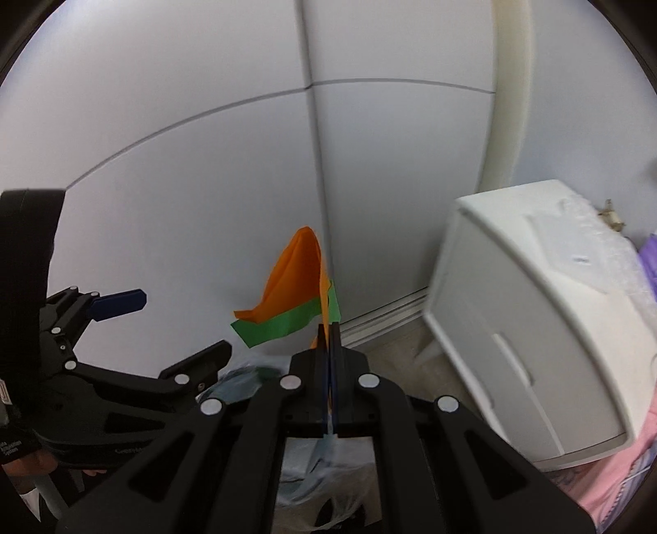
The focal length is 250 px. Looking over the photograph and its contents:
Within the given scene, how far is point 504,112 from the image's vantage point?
360 millimetres

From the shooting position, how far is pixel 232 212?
0.348 meters

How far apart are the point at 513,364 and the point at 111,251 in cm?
60.9

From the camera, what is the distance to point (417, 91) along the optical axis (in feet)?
0.997

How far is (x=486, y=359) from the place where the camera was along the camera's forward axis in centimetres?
32.2

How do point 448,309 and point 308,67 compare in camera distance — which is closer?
point 308,67

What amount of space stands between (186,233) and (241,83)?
22.7 cm

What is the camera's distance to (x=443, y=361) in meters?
0.682

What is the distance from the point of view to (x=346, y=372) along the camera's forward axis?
84 mm

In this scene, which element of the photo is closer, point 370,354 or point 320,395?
point 320,395

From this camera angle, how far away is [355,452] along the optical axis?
29.1cm

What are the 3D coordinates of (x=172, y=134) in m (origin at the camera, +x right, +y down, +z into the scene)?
(-0.184, -0.171, 0.236)

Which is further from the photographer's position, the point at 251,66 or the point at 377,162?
the point at 377,162

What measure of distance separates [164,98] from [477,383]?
2.049ft

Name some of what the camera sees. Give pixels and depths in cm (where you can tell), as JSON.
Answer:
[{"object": "folded orange paper", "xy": [298, 279]}, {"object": "white cabinet", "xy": [534, 329], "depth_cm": 21.3}, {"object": "green paper strip", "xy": [283, 325]}]

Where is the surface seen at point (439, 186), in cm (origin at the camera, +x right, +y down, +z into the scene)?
(24.2, -17.9, 45.9)

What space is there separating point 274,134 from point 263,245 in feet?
0.598

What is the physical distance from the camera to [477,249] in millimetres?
284
